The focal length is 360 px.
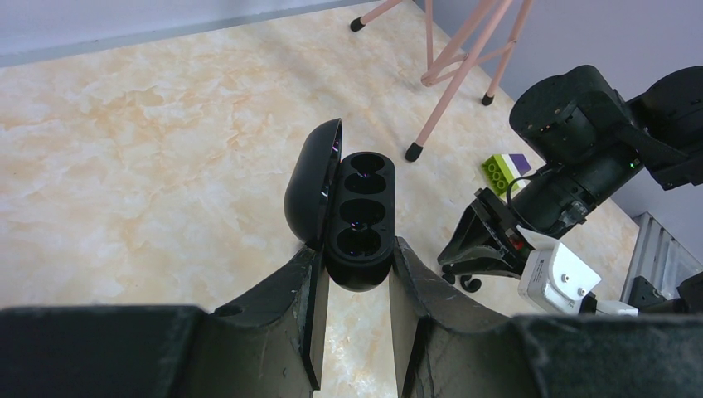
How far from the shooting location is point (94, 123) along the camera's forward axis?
0.363m

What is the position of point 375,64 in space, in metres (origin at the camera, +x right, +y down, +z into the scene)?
(0.032, -0.235, 0.623)

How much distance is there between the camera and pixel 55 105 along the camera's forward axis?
0.356m

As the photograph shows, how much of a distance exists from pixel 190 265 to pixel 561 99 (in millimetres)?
359

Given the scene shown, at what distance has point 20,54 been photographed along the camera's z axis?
14.66 inches

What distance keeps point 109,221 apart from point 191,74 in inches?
8.51

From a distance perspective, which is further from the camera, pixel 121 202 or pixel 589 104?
pixel 121 202

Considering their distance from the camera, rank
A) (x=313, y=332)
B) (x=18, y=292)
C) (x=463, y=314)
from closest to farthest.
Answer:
(x=463, y=314) < (x=313, y=332) < (x=18, y=292)

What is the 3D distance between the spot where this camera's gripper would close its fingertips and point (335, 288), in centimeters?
24.7

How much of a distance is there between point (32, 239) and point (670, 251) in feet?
3.281

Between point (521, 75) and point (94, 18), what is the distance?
0.766m

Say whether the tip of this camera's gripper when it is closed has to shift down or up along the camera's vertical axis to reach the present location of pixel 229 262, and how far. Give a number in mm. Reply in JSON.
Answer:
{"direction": "down", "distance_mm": 43}

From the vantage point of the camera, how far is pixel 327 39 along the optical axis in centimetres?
60.3

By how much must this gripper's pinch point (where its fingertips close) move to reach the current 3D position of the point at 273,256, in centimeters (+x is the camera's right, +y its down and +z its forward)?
(-8.7, 4.1, 22.4)

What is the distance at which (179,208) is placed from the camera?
14.03 inches

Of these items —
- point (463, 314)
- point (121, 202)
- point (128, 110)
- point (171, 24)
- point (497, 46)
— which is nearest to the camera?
point (463, 314)

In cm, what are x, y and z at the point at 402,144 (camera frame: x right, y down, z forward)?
(6.9, -8.2, 54.5)

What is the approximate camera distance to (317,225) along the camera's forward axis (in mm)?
114

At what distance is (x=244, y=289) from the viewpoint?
34.3cm

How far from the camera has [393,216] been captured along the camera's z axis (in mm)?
130

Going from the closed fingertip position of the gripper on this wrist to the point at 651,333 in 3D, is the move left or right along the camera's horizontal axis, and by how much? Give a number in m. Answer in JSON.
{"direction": "right", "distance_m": 0.027}

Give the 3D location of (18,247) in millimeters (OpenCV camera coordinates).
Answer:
(-274, 39, 287)

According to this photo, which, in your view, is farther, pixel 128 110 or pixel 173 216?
pixel 128 110

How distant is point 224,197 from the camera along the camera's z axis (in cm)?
38.2

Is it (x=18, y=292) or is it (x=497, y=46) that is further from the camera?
(x=497, y=46)

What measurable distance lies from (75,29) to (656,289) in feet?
3.067

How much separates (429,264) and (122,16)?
0.484 meters
